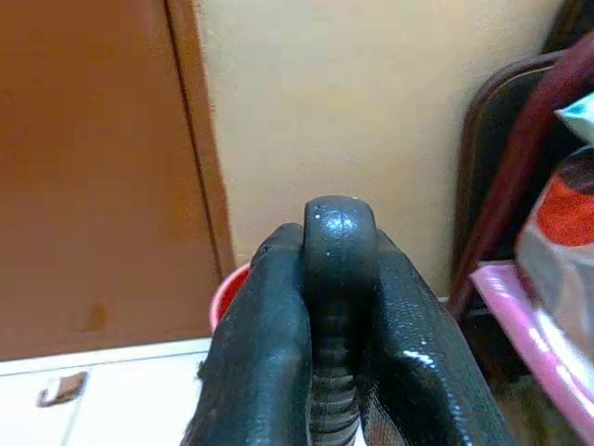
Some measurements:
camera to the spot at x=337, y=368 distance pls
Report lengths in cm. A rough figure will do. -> 7 centimetres
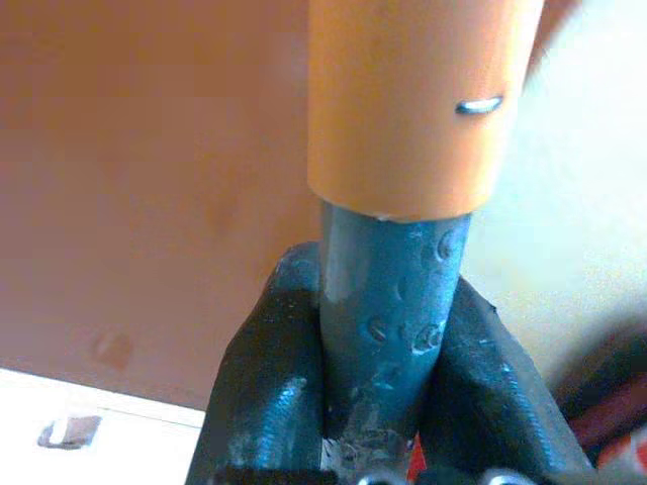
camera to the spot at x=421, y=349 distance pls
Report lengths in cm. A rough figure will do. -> 6 centimetres
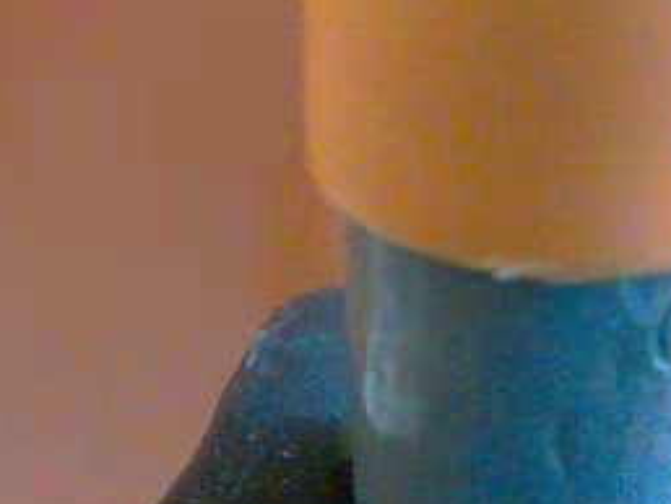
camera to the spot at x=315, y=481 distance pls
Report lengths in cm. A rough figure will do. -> 7 centimetres
